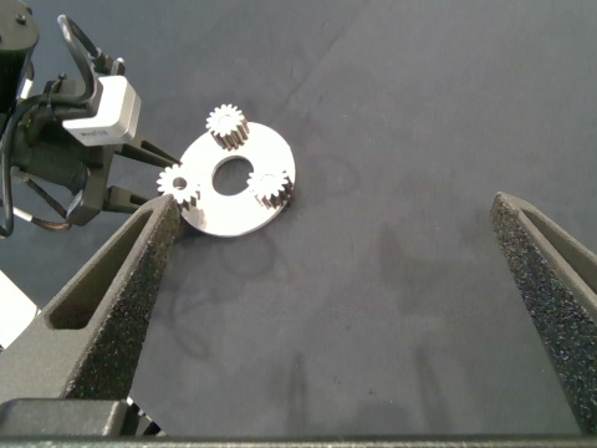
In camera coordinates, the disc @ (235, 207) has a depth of 42.6 centimeters.
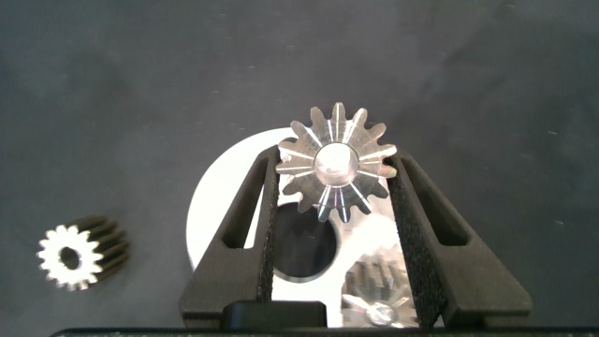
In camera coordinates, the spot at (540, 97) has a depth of 16.5 centimeters.
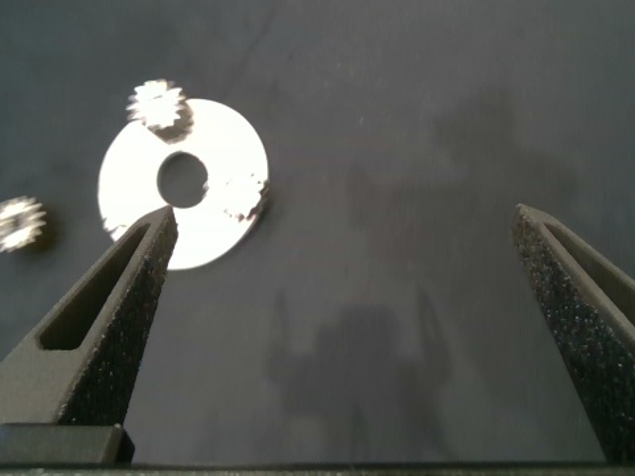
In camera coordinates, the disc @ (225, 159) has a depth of 33.9 centimeters.
